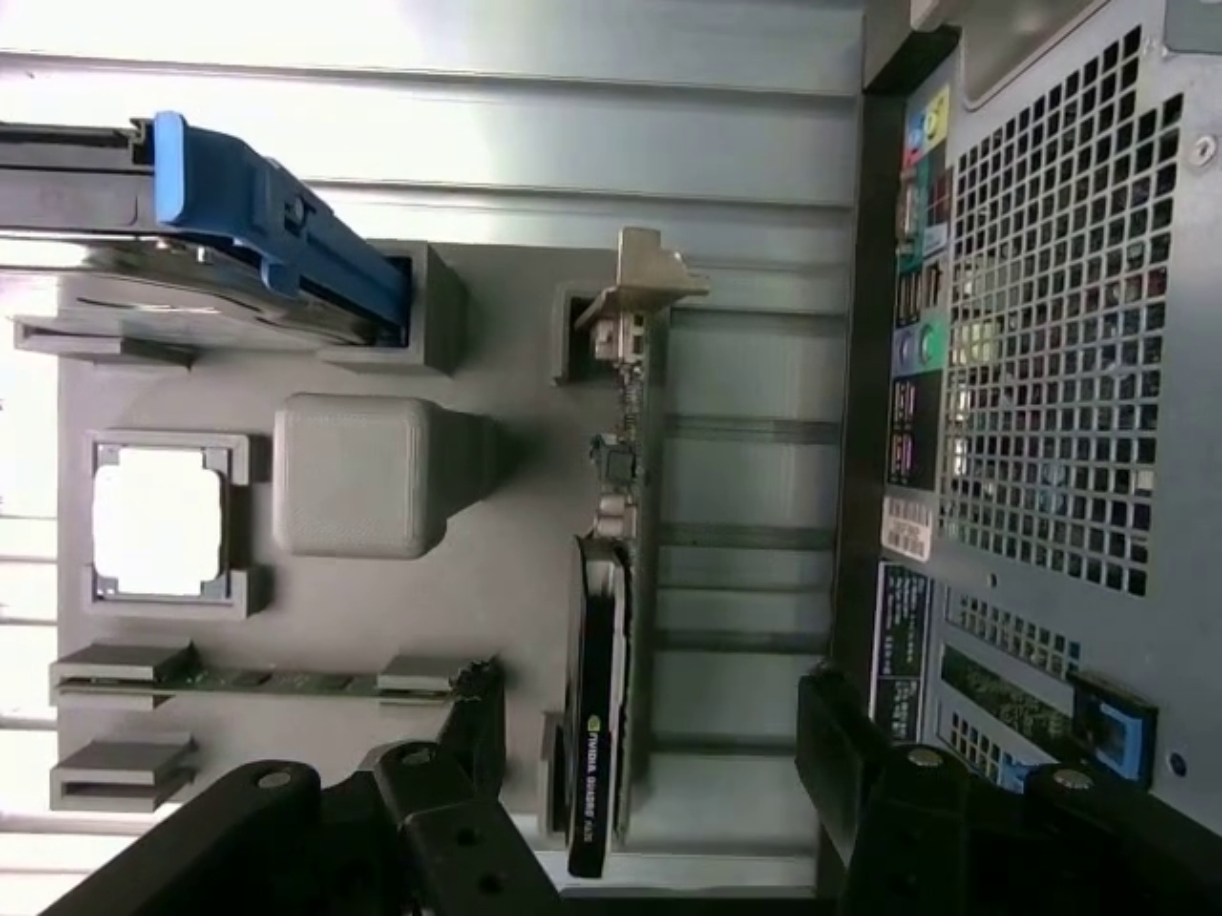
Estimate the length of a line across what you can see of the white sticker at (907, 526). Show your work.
Real size ≈ 1.8 cm
Endpoints: (905, 556), (910, 501)
Size in the image = √((910 - 905)² + (556 - 501)²) = 55 px
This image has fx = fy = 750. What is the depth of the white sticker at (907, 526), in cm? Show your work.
Depth = focal length · real size / size in the image = 750 · 1.8 / 55 = 24.5 cm
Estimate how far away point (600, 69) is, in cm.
27.2
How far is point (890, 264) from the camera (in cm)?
25.8
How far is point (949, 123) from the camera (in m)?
0.224
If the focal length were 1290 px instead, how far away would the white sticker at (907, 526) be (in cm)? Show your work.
Depth = focal length · real size / size in the image = 1290 · 1.8 / 55 = 42.2 cm
